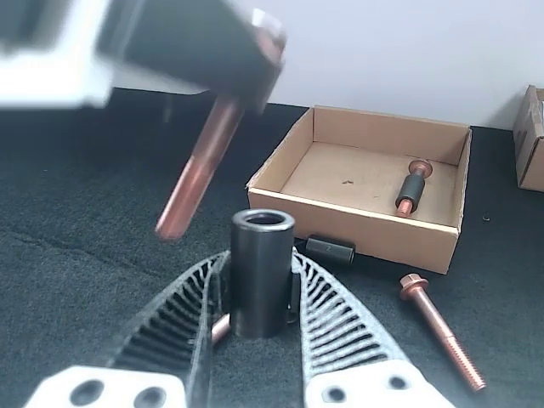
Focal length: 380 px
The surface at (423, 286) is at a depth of 27 cm.
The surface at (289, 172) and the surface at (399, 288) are 16 cm apart.
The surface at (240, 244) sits 12 cm from the camera.
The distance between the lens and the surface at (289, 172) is 39 cm.
